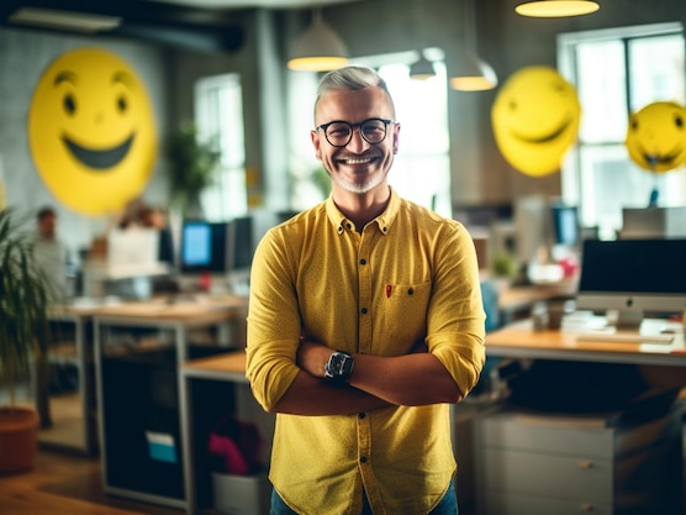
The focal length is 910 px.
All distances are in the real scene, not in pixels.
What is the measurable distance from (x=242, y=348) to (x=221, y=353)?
0.40 ft

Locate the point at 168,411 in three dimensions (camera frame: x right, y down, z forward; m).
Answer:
(-0.89, 0.78, 4.66)

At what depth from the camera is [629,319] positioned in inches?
163

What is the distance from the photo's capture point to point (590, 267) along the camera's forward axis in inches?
166

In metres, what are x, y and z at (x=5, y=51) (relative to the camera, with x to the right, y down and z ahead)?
(-3.67, -2.24, 10.00)

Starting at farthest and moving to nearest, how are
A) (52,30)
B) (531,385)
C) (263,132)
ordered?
(263,132) > (52,30) > (531,385)

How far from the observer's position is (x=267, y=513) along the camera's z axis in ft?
13.5

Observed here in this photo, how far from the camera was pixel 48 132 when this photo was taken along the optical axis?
34.0ft

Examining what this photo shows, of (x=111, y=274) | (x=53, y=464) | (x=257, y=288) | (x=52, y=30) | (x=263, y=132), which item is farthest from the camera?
(x=263, y=132)

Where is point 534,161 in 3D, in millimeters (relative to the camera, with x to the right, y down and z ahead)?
(1481, -743, 7039)

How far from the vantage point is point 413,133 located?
10833 millimetres

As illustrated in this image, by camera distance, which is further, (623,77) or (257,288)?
(623,77)

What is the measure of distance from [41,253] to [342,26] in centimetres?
545

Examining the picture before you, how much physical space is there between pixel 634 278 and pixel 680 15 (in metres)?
5.70

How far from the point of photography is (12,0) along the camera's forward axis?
8110mm

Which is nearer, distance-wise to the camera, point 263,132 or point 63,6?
point 63,6

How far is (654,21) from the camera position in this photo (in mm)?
8991

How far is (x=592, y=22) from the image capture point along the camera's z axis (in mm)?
9396

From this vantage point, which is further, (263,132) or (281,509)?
(263,132)

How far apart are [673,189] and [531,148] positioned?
3168 millimetres

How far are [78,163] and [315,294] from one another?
936 centimetres

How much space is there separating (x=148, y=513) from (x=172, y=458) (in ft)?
0.92

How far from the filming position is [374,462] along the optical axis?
73.7 inches
